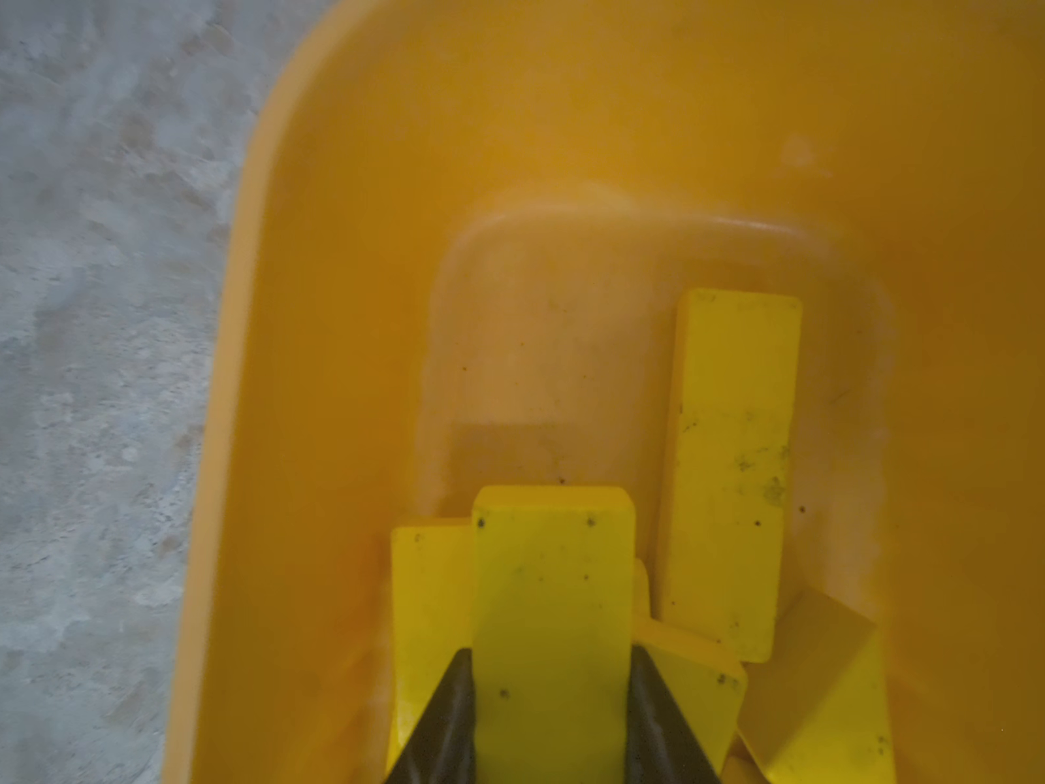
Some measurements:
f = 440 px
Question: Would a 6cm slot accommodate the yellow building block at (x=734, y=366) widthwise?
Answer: yes

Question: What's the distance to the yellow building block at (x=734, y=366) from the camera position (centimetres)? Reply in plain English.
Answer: The distance from the camera to the yellow building block at (x=734, y=366) is 11.6cm.

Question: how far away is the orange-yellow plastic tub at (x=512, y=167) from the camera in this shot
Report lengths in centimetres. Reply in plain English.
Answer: The orange-yellow plastic tub at (x=512, y=167) sits 12.0cm from the camera.

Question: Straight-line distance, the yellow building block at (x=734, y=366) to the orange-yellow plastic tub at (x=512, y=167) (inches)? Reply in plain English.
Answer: In the real scene, the yellow building block at (x=734, y=366) and the orange-yellow plastic tub at (x=512, y=167) are separated by 3.1in, point to point.

